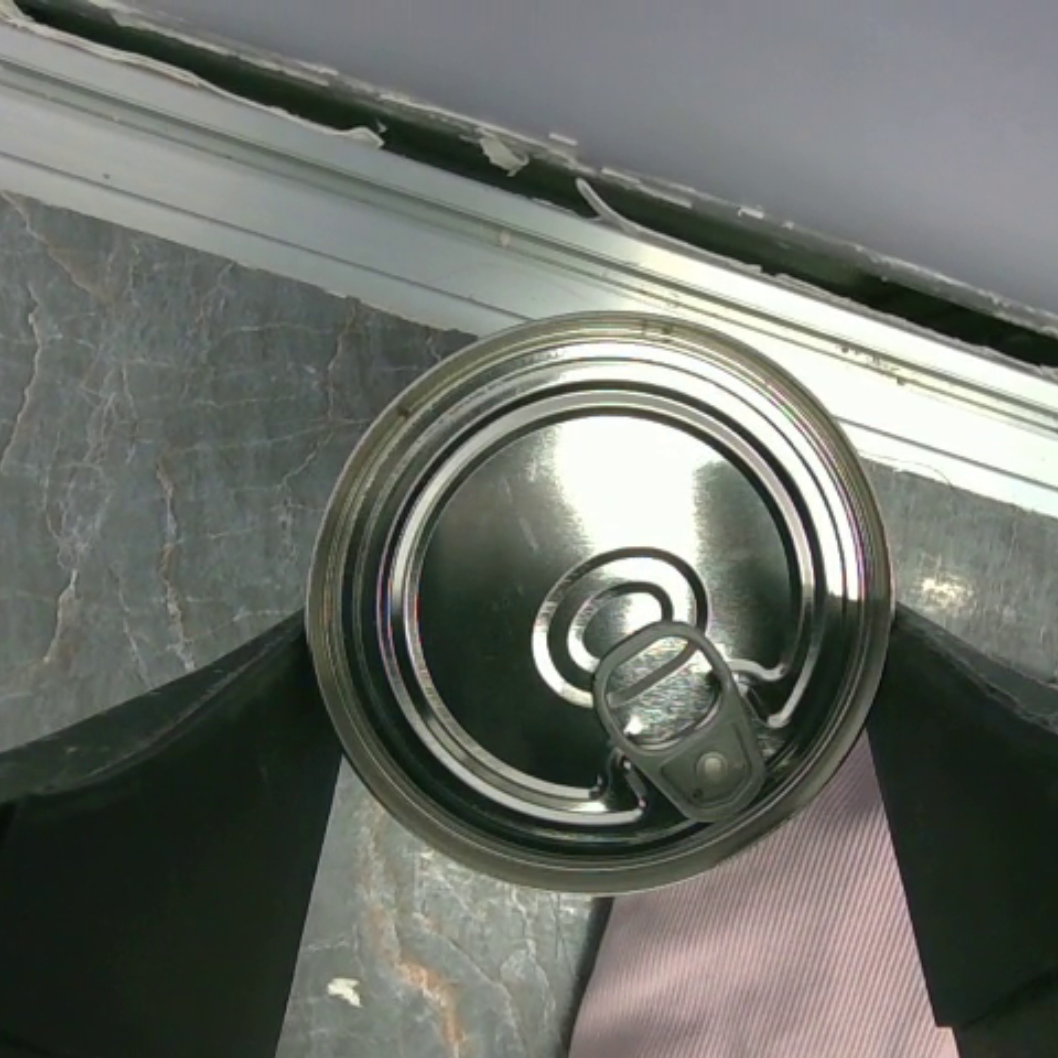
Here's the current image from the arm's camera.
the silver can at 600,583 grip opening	3.2 in.
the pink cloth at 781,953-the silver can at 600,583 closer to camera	The silver can.
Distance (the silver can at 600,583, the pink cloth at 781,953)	5.2 in.
